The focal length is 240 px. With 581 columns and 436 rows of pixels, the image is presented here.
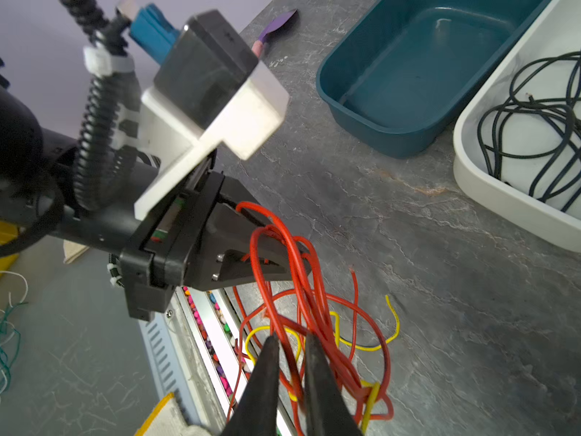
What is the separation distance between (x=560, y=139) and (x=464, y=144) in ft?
0.374

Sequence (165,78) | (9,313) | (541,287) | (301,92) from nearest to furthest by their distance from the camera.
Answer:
(165,78) → (541,287) → (301,92) → (9,313)

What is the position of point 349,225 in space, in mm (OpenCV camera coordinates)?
(71, 8, 294)

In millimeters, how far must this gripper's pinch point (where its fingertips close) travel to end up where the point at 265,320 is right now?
213

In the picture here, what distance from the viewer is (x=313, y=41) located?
0.422 metres

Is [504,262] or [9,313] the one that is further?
[9,313]

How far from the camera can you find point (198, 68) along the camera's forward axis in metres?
0.084

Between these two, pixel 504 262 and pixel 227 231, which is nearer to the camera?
pixel 227 231

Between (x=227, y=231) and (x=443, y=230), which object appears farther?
(x=443, y=230)

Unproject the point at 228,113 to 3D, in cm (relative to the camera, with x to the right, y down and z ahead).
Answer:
(-2.4, -3.8, 9.4)

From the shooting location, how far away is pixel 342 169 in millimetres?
322

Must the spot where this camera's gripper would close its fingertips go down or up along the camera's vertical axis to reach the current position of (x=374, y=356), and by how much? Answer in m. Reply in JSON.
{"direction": "down", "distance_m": 0.080}

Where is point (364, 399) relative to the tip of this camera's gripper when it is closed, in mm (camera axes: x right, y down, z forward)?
(32, 23, 8)

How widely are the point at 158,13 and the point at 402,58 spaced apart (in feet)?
1.166

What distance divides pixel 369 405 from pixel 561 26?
1.283 ft

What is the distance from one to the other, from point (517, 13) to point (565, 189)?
207 millimetres

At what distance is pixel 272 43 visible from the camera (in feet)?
1.516

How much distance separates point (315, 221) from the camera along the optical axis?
12.31 inches

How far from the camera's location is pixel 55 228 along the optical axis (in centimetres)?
13.5

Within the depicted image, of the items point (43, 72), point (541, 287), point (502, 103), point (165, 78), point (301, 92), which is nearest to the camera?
point (165, 78)

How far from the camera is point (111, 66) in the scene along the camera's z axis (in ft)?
0.277

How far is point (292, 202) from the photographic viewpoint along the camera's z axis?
333 mm

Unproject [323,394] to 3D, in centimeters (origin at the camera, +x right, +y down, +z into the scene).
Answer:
(0.8, 4.1, 6.2)

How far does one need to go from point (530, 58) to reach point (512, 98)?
5.0 centimetres

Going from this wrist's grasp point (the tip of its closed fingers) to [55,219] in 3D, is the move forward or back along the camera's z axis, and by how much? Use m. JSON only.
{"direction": "forward", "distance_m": 0.033}

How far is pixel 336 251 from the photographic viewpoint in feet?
0.954

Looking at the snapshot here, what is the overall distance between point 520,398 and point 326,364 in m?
0.235
